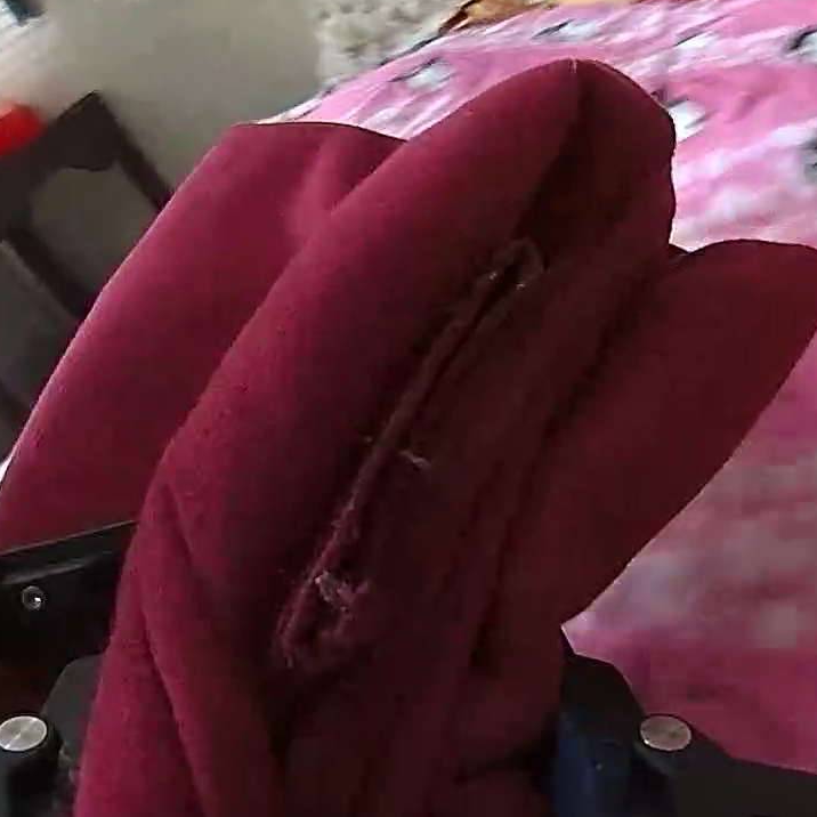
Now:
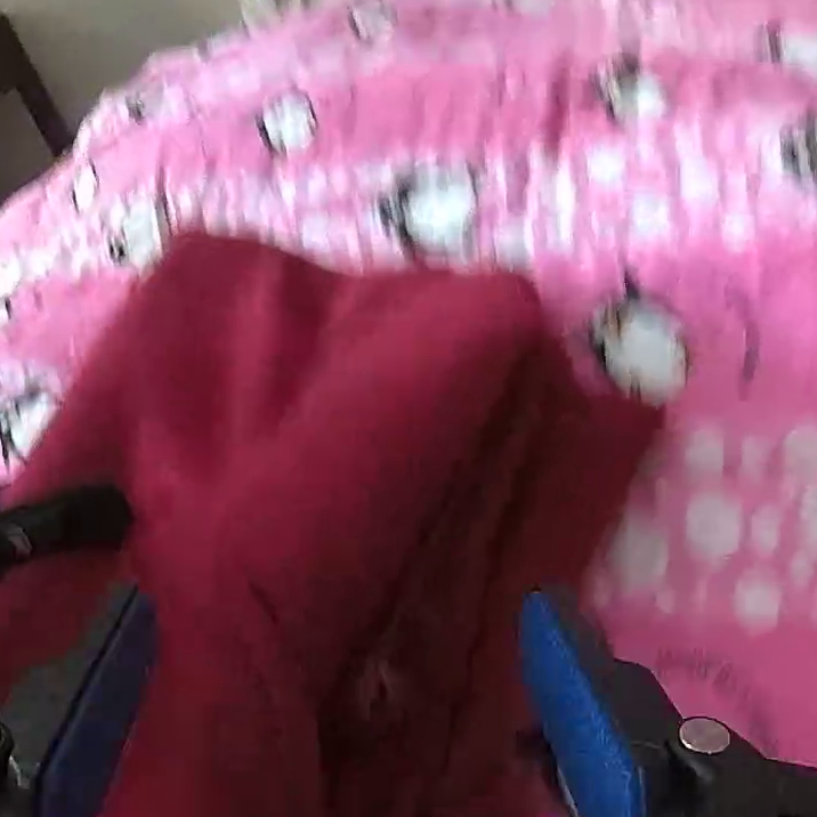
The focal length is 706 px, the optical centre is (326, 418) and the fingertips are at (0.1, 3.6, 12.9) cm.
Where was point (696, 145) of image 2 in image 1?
[729, 157]
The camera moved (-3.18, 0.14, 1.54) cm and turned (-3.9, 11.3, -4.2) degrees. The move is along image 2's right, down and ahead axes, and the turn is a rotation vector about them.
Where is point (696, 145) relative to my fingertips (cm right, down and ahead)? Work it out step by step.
Match in image 1: (729, 157)
Lens distortion: noticeable, but triangulation still works here
With the camera's turn undone = (729, 157) rotated by (3.9, -11.3, 4.2) degrees = (586, 151)
Shift in x = 586 - 696 = -110 px
Pixels from centre = 586 - 326 = 260 px
Depth = (focal length × move right - pixels from centre × move ahead) / shift = (706 × (-3.18) - 260 × 1.54) / (-110) = (-2245.08 - 400.4) / (-110) = -2645.48 / (-110) = 24.0 cm
Right of the camera ≈ 14.9 cm
Down from the camera ≈ -11.0 cm
From the fingertips = (right, down, depth) - fingertips = (14.9, -11.0, 24.0) - (0.1, 3.6, 12.9) = (14.8, -14.6, 11.1) cm
Between the fingers? no
